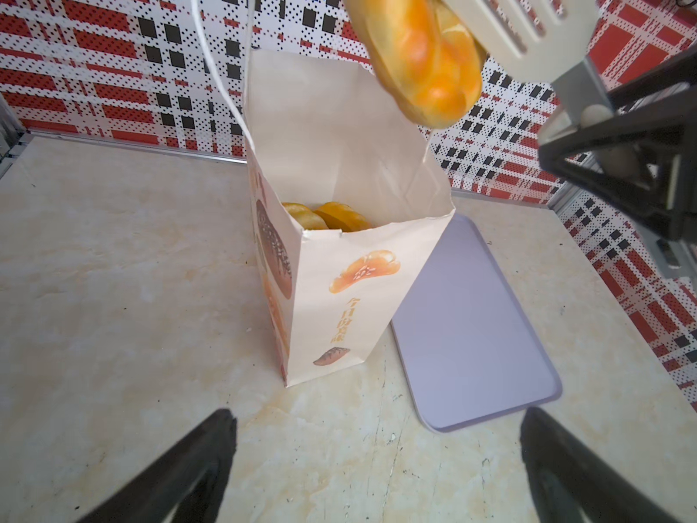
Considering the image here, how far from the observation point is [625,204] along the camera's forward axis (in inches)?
5.49

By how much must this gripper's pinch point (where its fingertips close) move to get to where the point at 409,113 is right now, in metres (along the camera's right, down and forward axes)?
(0.020, -0.116, 0.043)

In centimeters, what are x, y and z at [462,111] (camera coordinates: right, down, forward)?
(5.6, -6.8, 13.6)

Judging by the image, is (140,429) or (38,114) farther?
(38,114)

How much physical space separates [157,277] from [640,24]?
0.906 meters

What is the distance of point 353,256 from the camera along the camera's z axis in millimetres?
197

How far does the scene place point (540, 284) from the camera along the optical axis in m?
0.583

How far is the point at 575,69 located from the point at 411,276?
0.550 ft

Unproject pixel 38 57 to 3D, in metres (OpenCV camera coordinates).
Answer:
(-0.434, -0.270, 0.462)

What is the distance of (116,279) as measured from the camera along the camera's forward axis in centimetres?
40.2

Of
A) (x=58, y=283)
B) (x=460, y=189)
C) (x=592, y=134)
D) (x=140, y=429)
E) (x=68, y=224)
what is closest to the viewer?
(x=592, y=134)

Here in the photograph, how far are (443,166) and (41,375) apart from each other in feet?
2.455

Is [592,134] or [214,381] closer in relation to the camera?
[592,134]

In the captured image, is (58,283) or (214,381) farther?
(58,283)

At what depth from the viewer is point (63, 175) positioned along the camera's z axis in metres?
0.473

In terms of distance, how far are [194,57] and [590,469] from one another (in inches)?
24.47

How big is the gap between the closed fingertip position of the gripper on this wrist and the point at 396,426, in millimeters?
313

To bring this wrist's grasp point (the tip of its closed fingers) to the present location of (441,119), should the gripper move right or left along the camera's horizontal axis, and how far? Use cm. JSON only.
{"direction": "right", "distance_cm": 3.5}

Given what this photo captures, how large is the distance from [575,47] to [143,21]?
1.805ft

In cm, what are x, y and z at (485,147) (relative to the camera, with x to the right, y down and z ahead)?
(33.6, -25.9, 68.1)

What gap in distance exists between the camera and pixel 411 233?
0.659ft

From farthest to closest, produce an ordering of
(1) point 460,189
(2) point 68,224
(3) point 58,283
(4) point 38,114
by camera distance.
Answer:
(1) point 460,189, (4) point 38,114, (2) point 68,224, (3) point 58,283

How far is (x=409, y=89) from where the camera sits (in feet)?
0.405

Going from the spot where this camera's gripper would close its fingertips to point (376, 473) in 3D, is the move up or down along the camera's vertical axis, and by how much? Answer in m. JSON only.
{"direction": "down", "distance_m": 0.175}

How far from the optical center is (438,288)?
510 millimetres

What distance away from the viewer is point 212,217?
0.492m

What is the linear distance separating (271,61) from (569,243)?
78.0 cm
